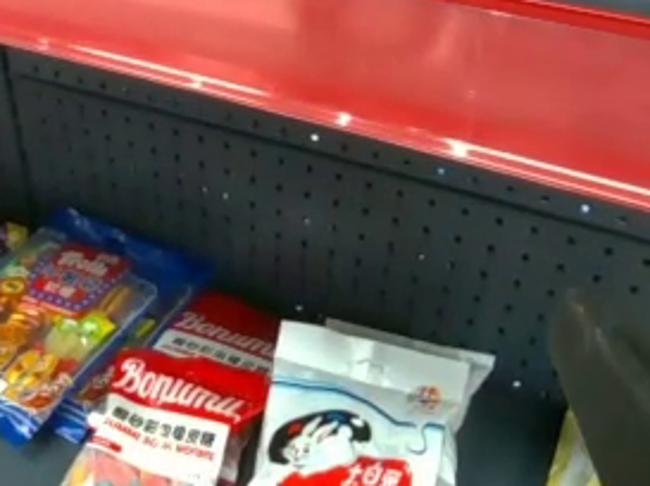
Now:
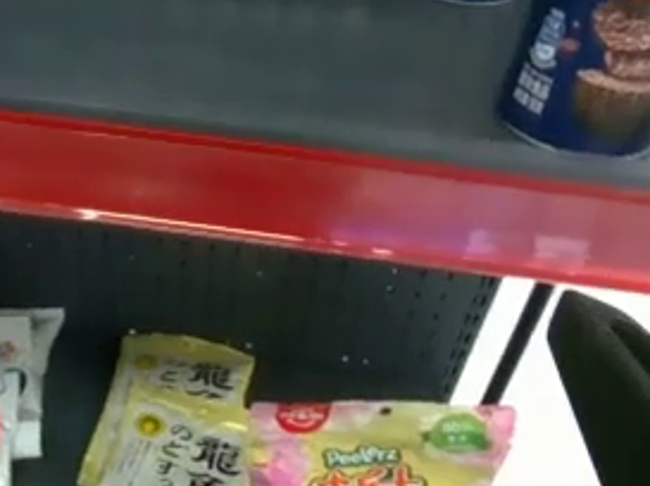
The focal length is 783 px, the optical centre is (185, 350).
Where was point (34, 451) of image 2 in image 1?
out of view
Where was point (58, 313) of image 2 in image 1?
[487, 360]
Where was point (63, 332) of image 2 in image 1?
[484, 386]
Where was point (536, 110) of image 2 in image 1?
out of view
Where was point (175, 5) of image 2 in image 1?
out of view
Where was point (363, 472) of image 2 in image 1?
out of view
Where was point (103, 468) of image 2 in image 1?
out of view
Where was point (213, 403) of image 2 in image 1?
out of view
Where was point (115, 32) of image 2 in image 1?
out of view
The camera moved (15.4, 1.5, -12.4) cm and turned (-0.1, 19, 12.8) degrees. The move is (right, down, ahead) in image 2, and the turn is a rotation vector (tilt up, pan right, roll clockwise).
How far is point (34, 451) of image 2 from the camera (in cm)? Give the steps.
In image 1: out of view, so can't triangulate
Depth: about 69.1 cm
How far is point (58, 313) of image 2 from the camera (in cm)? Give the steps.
In image 1: (487, 360)
Lens distortion: small
With the camera's turn undone = (487, 360) rotated by (0.1, -19, -12.8) degrees = (211, 323)
Disparity in x = 211 - 58 = 153 px
Pixels from centre = 211 - 185 = 26 px
Depth = (focal length * move right - pixels from centre * move ahead) / disparity = (783 * 15.4 - 26 * (-12.4)) / 153 = (12058.2 - (-322.4)) / 153 = 12380.6 / 153 = 80.9 cm
